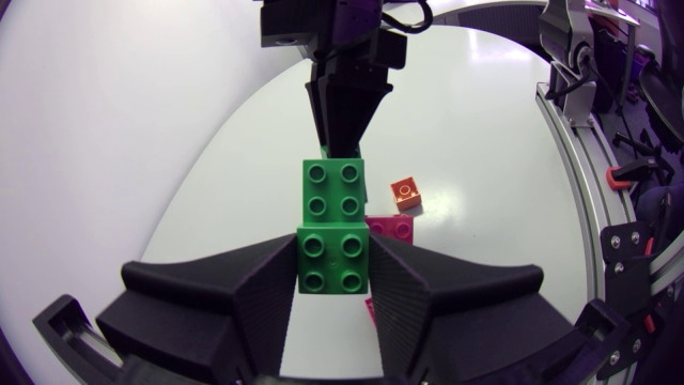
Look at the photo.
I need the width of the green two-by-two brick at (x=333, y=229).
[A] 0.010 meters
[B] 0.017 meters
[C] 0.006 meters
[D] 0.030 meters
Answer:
D
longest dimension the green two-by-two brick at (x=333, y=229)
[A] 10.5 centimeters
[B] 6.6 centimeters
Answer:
B
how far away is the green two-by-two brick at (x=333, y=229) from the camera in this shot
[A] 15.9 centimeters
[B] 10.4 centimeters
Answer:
B
